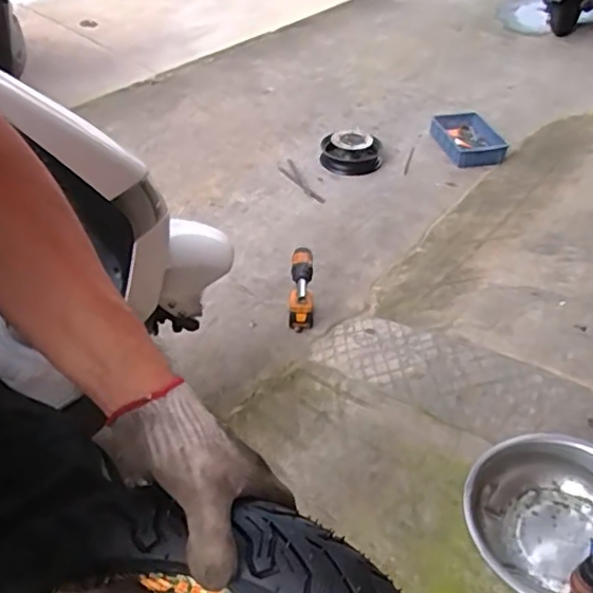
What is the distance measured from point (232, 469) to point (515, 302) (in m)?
1.673

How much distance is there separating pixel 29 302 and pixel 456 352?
4.856 feet

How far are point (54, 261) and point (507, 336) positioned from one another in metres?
1.578

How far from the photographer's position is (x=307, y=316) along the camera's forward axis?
6.484 ft

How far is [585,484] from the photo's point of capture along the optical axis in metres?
1.257

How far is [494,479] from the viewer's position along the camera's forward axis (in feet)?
4.146

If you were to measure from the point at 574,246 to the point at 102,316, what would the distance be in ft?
6.853

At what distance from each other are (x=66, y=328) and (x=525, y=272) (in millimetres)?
1863

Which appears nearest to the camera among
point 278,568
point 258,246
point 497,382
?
point 278,568

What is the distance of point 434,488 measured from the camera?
1346 mm

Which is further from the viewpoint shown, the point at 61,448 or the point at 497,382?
the point at 497,382

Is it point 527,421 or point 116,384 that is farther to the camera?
point 527,421

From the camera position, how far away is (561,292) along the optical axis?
1908mm

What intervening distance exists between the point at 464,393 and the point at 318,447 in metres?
0.409

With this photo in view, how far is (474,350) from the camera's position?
5.640 ft

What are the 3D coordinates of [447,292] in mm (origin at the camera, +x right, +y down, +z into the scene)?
(514, -14, 2035)

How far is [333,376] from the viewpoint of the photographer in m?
1.731

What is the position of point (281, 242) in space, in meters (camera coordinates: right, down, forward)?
(-0.056, -0.206, 2.295)

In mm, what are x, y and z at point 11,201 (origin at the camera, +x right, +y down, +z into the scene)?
(-185, -62, 390)

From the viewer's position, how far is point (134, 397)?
40.0cm

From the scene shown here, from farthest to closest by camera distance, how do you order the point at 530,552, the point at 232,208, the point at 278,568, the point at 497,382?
the point at 232,208 > the point at 497,382 > the point at 530,552 > the point at 278,568

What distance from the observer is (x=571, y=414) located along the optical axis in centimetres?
147.1

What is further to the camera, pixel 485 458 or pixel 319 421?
pixel 319 421
